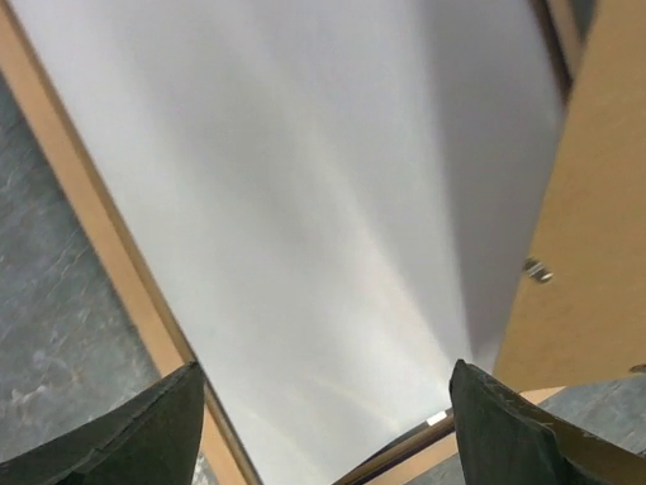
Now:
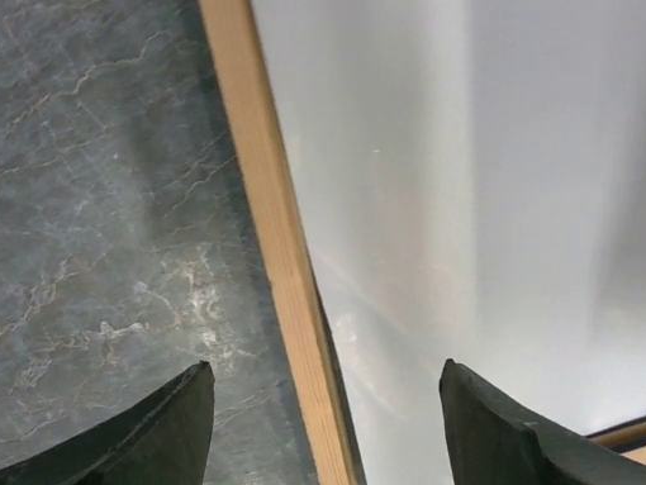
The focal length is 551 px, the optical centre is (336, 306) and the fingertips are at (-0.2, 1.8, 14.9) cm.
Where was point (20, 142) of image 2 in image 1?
out of view
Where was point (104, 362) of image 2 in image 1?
[20, 425]
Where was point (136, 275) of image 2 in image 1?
[34, 346]
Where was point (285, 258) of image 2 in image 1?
[144, 307]
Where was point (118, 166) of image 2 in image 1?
[5, 266]
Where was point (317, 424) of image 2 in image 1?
[206, 439]
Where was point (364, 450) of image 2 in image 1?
[256, 457]
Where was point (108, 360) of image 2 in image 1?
[23, 422]
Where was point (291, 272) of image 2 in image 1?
[151, 316]
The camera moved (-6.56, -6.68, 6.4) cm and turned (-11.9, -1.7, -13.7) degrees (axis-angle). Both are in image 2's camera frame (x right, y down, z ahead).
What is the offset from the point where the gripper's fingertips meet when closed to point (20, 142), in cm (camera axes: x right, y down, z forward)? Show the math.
In image 1: out of view, so can't triangulate
Depth by eye ≈ 21.3 cm
Right of the camera = (x - centre x) × depth / focal length = (20 - 336) × 21.3 / 551 = -12.2 cm
Down from the camera = (y - centre y) × depth / focal length = (142 - 306) × 21.3 / 551 = -6.3 cm
Offset = (right, down, depth) - fingertips = (-12.2, -6.3, 21.3) - (-0.2, 1.8, 14.9) = (-12.0, -8.1, 6.4) cm
Between the fingers? no
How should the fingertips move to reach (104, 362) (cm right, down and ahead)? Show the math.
In image 1: (20, 425)
Lens distortion: small
Corrected for the turn = (20, 425) rotated by (11.9, 1.7, 13.7) degrees = (39, 235)
Disparity in y = 235 - 362 = -127 px
Pixels from centre = 235 - 306 = -71 px
Depth = (focal length × move down - pixels from centre × move ahead) / disparity = (551 × (-6.68) - (-71) × 6.4) / (-127) = (-3680.68 - (-454.4)) / (-127) = -3226.28 / (-127) = 25.4 cm
Right of the camera = (x - centre x) × depth / focal length = (104 - 336) × 25.4 / 551 = -10.7 cm
Down from the camera = (y - centre y) × depth / focal length = (362 - 306) × 25.4 / 551 = 2.6 cm
Offset = (right, down, depth) - fingertips = (-10.7, 2.6, 25.4) - (-0.2, 1.8, 14.9) = (-10.5, 0.8, 10.5) cm
Between the fingers? no
